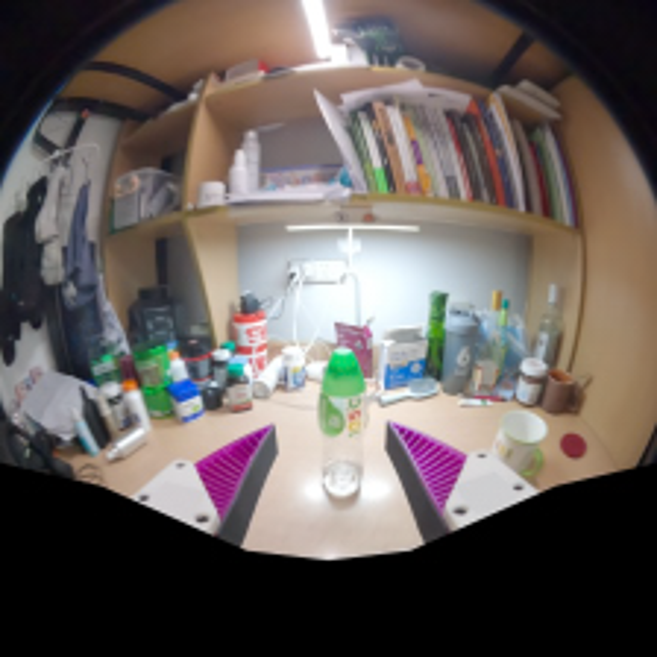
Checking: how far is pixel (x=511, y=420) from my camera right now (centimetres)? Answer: Around 34.9 centimetres
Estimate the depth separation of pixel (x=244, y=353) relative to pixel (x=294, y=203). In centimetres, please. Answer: Around 33.2 centimetres
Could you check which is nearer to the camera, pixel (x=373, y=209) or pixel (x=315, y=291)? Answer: Pixel (x=373, y=209)
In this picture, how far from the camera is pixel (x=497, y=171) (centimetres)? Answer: Around 38.5 centimetres
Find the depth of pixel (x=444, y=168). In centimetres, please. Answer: Around 42.9 centimetres
